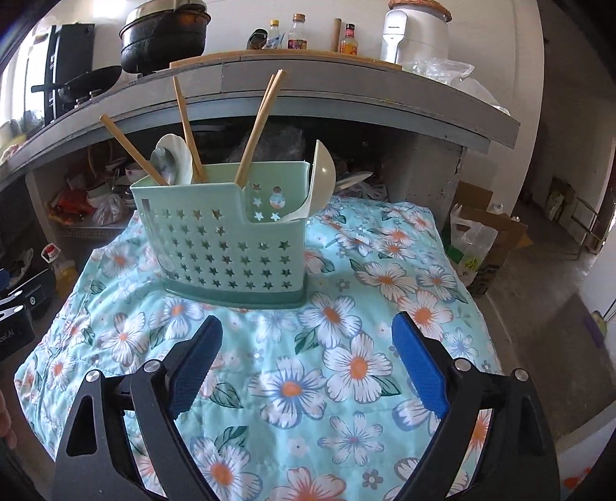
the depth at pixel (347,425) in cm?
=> 15.8 centimetres
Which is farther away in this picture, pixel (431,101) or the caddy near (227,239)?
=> pixel (431,101)
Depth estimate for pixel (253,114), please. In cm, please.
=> 38.3 centimetres
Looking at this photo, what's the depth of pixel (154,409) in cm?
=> 4.7 centimetres
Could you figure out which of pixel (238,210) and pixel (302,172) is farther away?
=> pixel (302,172)
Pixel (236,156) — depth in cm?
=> 57.0 centimetres
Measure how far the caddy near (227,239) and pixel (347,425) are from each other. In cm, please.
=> 19.2 centimetres
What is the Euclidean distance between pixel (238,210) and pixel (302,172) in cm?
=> 7.6 centimetres
